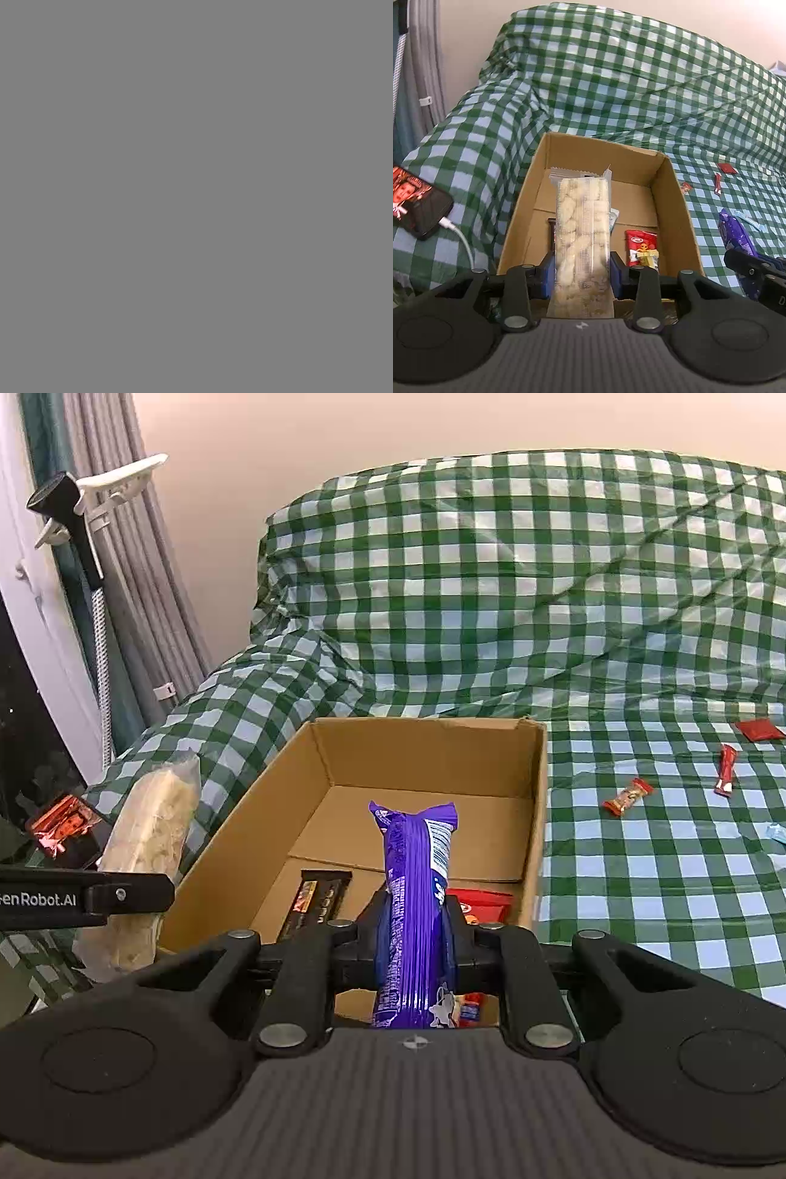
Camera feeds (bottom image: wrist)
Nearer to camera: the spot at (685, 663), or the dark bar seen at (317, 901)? dark bar seen at (317, 901)
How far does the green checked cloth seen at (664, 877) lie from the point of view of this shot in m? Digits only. 0.410
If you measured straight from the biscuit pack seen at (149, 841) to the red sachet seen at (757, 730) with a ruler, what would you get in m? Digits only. 0.782
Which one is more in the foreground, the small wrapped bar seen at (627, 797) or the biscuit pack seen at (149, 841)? biscuit pack
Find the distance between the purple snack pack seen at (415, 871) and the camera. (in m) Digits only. 0.140
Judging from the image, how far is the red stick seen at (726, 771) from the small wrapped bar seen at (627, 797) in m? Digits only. 0.161
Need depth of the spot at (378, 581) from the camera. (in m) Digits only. 0.718
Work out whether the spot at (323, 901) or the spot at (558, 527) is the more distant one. spot at (558, 527)
